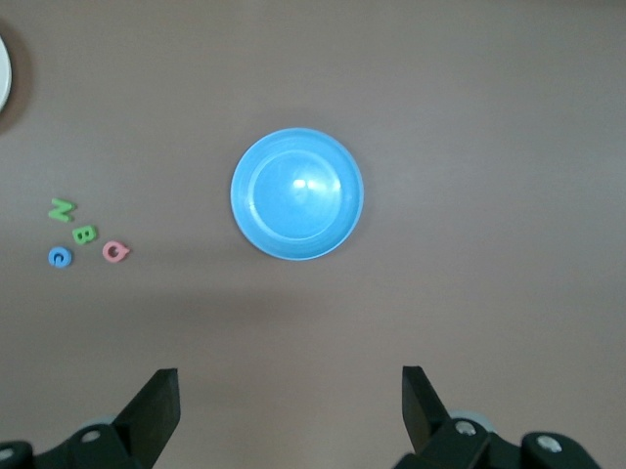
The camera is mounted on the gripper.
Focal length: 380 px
the blue plate_width (mm)	200
depth reading for the blue plate (mm)	586
